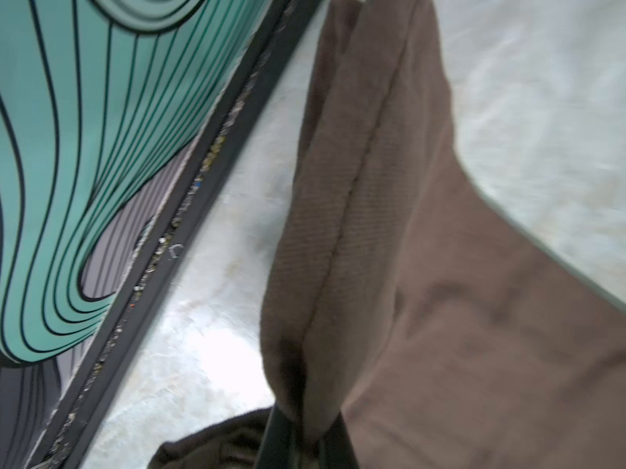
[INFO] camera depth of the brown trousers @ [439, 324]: 201mm.
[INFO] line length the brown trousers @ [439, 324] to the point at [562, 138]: 158mm.
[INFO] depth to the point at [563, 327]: 219mm.
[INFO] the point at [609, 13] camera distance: 197mm.
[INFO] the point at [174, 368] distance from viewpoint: 202mm.
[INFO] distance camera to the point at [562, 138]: 205mm.
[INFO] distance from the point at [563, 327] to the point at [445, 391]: 109mm.
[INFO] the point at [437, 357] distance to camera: 204mm.
